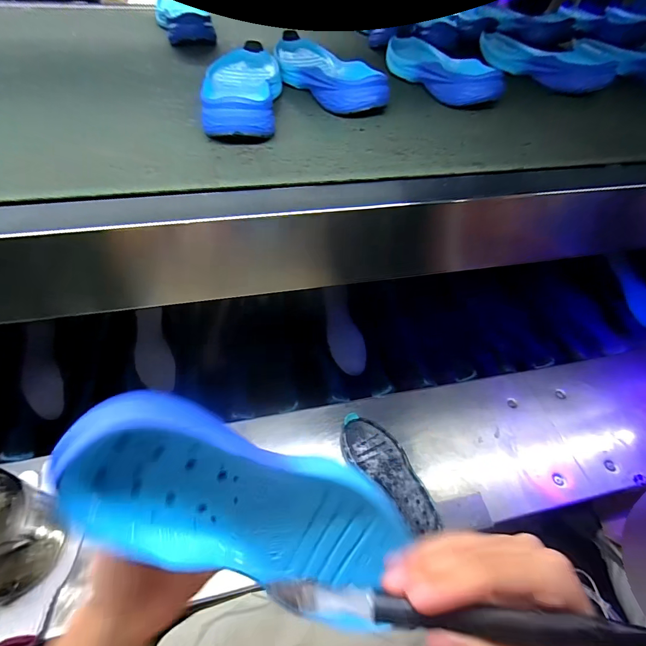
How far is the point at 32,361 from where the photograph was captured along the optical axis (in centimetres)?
66.5

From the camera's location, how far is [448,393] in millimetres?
675

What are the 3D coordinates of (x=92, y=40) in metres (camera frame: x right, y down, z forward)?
(-0.388, -0.476, 0.607)

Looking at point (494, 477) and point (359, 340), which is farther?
point (359, 340)

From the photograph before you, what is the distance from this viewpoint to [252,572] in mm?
236

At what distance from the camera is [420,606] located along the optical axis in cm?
17.2

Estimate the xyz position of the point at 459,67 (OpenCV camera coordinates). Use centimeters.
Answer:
(20.9, -39.2, 55.2)

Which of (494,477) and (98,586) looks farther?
(494,477)

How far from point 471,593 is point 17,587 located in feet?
1.808

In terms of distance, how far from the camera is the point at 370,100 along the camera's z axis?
445mm

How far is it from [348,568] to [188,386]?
52.8 centimetres

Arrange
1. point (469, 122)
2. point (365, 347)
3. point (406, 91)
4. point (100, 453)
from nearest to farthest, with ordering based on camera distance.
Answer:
point (100, 453) → point (469, 122) → point (406, 91) → point (365, 347)

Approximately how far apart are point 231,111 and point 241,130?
24 mm

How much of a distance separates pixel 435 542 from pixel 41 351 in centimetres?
75.6

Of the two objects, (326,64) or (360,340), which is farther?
(360,340)

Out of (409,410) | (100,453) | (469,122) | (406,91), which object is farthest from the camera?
(409,410)

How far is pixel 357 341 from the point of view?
0.772 metres

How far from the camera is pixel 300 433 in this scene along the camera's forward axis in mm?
624

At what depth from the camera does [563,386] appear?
72.8 centimetres

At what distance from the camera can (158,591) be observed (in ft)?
0.828

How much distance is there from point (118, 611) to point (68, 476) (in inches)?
4.93

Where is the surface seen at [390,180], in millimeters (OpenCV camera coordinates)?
(69, -146, 367)

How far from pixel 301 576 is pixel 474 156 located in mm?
441
